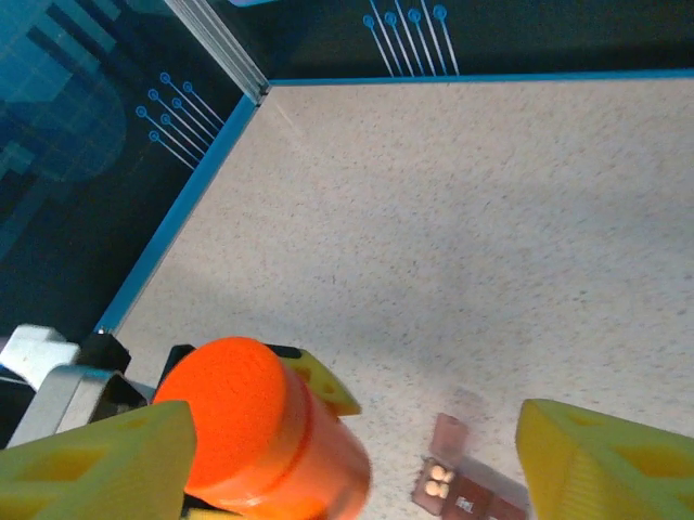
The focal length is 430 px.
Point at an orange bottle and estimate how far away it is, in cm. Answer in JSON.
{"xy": [275, 457], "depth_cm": 12.7}
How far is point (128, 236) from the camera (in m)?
0.733
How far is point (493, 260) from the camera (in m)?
0.435
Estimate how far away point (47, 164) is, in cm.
61.5
